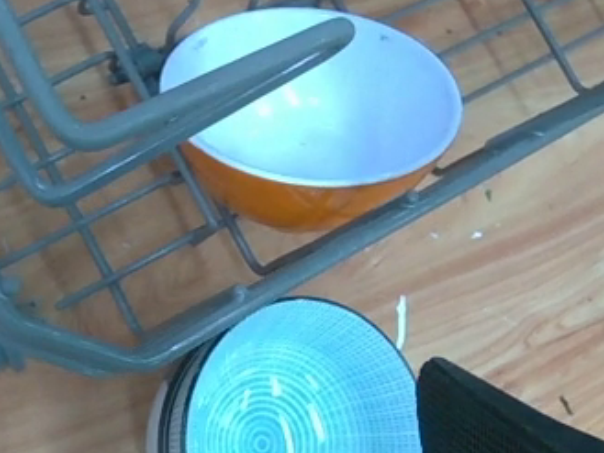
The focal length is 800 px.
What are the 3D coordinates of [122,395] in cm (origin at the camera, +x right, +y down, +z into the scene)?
(-8.1, 7.6, 34.5)

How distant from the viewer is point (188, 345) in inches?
8.13

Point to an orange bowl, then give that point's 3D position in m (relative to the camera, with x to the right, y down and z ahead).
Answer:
(320, 121), at (0.006, -0.042, 0.330)

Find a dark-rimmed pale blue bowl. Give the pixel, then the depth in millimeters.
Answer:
[292, 444], 339 millimeters

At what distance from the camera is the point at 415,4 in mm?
459

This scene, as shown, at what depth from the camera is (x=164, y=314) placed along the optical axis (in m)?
0.36

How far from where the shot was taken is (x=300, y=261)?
0.24m

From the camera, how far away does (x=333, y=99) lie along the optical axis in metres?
0.34

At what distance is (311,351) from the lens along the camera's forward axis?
13.13 inches

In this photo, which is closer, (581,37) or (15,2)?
(15,2)

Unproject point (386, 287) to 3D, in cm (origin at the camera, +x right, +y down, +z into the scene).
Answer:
(4.1, 3.1, 41.3)

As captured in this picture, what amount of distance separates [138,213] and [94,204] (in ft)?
0.07

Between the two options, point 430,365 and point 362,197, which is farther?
point 362,197

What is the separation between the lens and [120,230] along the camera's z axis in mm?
365

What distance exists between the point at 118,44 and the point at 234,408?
7.13 inches

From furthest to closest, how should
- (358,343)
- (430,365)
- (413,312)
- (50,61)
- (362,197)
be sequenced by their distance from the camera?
(413,312) → (50,61) → (358,343) → (362,197) → (430,365)

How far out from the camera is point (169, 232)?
0.38 m

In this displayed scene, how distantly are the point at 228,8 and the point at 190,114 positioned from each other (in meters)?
0.29

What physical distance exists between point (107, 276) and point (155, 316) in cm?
4.8
